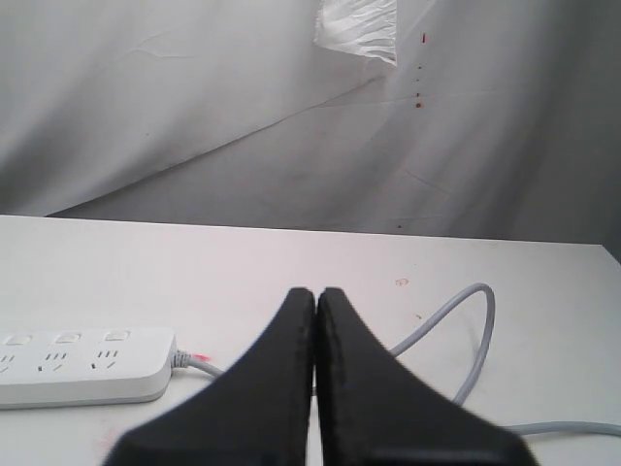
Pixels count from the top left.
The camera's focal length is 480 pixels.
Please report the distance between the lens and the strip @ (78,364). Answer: 38.9 cm
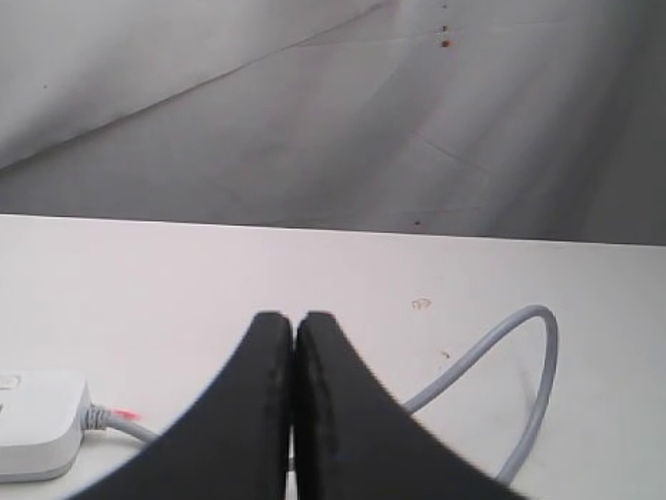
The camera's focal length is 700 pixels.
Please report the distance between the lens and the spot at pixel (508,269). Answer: 63.0 cm
